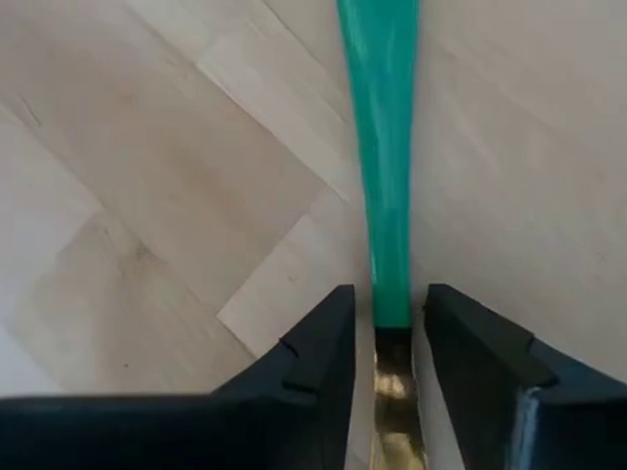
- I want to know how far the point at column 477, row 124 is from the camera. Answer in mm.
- 92 mm.
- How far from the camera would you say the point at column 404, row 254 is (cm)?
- 9.2 cm.
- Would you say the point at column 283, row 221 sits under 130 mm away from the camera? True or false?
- True.
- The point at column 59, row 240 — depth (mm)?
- 113 mm.
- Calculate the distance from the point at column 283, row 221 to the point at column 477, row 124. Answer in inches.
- 1.9 in.
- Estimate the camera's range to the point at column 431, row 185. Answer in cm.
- 9.4 cm.
